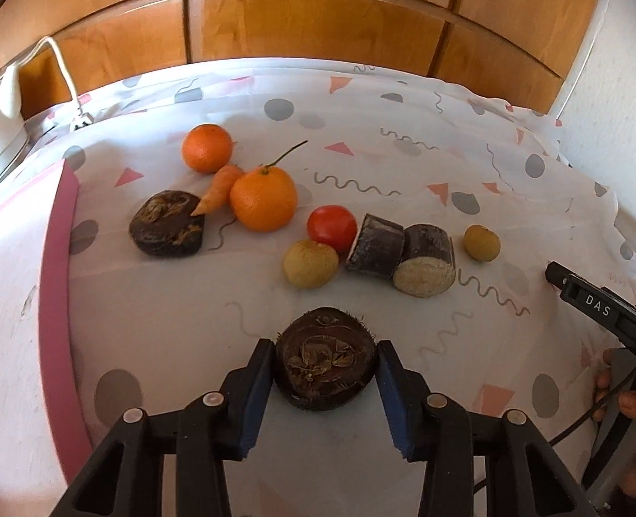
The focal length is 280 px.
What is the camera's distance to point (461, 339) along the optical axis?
0.459 ft

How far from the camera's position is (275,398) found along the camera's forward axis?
0.110m

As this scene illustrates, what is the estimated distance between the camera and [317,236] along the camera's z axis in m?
0.154

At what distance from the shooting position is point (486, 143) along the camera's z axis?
0.855 feet

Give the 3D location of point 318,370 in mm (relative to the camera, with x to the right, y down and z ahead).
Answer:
(0, 42, 100)

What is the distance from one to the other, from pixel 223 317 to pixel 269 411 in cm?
5.1

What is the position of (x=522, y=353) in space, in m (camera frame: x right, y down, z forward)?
(0.133, 0.060, 0.136)

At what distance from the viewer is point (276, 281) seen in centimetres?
14.8

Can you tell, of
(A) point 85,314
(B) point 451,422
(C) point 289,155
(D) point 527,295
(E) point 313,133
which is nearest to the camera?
(B) point 451,422

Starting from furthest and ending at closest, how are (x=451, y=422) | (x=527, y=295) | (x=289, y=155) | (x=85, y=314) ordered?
1. (x=289, y=155)
2. (x=527, y=295)
3. (x=85, y=314)
4. (x=451, y=422)

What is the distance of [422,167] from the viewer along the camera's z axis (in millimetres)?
239

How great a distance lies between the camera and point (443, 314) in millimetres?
149

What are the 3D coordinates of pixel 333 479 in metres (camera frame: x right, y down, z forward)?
(0.006, 0.093, 0.090)

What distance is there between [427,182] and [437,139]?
0.314 feet

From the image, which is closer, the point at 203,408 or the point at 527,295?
the point at 203,408

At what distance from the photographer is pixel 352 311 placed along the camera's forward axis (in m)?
0.143

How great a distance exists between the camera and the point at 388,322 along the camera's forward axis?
142 millimetres

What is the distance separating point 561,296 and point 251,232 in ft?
0.775

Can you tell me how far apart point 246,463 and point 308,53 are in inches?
18.02

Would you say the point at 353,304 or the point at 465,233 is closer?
the point at 353,304

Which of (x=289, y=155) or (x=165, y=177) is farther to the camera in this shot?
(x=289, y=155)

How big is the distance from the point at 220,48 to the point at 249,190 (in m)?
0.315

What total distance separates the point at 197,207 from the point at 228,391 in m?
0.104
